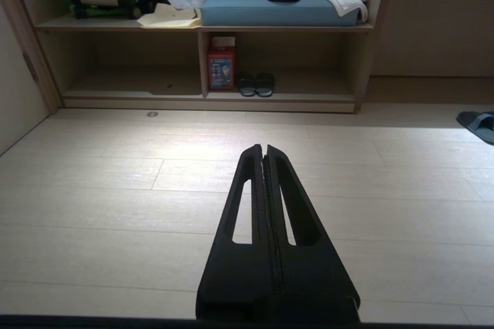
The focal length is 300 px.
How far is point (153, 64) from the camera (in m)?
1.972
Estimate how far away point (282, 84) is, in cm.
170.9
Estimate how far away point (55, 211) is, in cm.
105.4
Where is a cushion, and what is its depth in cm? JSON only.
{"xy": [224, 13], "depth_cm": 134.7}
